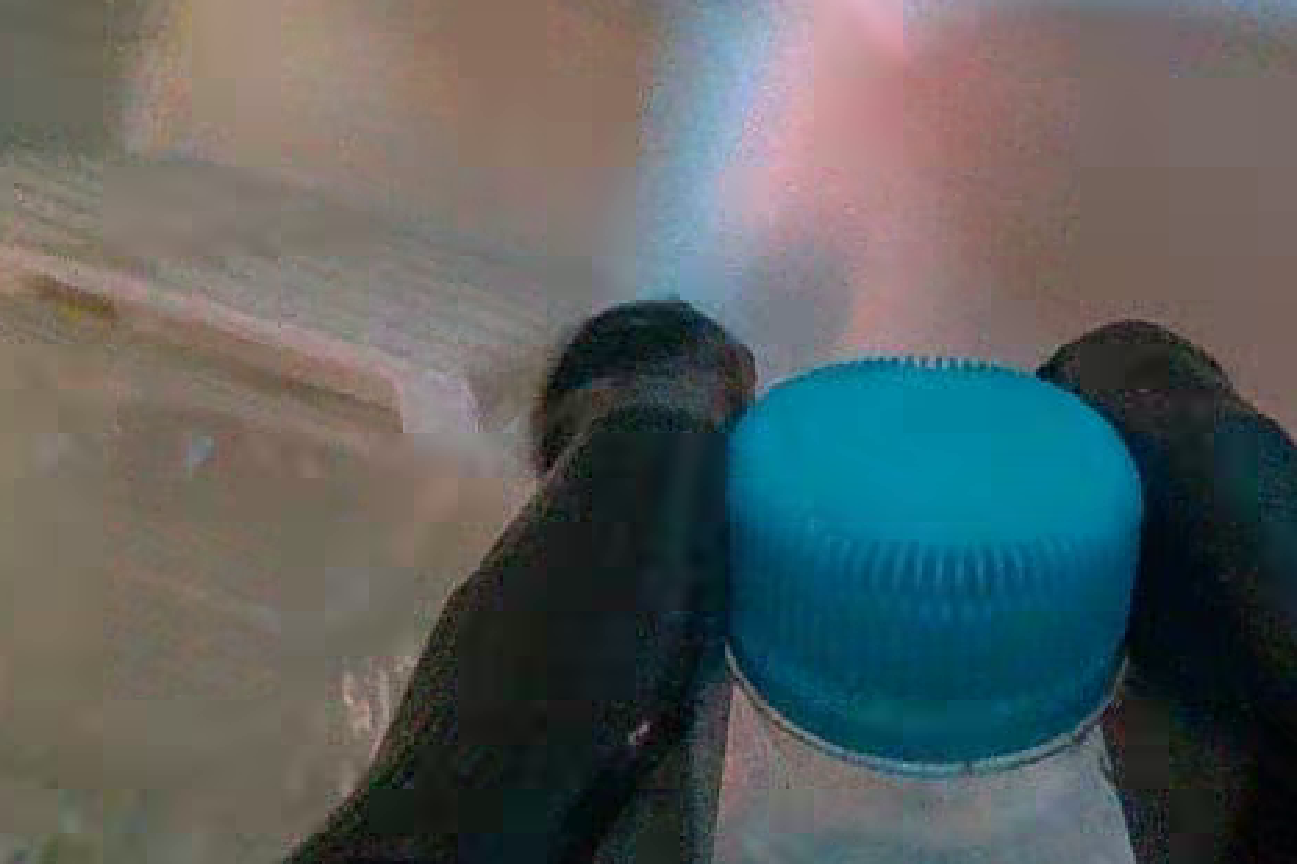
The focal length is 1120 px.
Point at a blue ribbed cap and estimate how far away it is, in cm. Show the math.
Pixel: (934, 515)
Opposite edges: (734, 562), (1134, 562)
Size in pixels = 1134 - 734 = 400 px
Physical size ~ 2.5 cm
Depth = focal length * physical size / size in pixels = 1120 * 2.5 / 400 = 7.0 cm
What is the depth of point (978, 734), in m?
0.069
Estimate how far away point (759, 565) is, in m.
0.071
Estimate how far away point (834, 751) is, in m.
0.071
